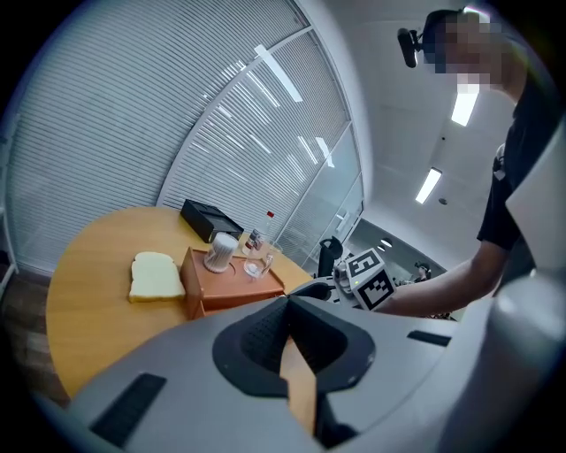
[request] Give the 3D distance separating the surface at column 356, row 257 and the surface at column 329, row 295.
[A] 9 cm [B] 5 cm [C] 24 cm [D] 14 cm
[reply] A
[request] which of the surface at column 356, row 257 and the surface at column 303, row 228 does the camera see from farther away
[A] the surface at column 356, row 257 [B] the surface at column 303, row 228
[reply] B
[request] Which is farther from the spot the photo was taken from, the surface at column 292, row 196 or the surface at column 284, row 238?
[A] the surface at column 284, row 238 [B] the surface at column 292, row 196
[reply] A
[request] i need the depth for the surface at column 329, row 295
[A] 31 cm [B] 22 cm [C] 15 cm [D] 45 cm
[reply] B
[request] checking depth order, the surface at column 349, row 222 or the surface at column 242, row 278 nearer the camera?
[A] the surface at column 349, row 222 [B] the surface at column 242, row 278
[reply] B
